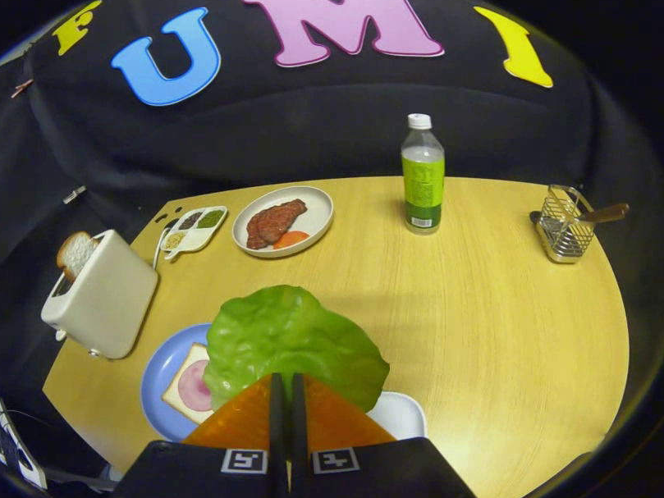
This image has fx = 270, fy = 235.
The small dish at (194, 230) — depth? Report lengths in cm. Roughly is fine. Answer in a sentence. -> From where the picture was taken, the small dish at (194, 230) is about 56 centimeters away.
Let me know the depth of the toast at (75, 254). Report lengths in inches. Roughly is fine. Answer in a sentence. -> The distance between the lens and the toast at (75, 254) is 12 inches.
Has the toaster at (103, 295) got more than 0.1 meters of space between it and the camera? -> yes
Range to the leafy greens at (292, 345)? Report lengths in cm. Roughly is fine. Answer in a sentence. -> The depth of the leafy greens at (292, 345) is 14 centimeters.
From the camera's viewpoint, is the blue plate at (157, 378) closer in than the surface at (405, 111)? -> yes
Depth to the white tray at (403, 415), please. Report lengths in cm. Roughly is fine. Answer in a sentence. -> From the lens, the white tray at (403, 415) is about 22 centimeters away.
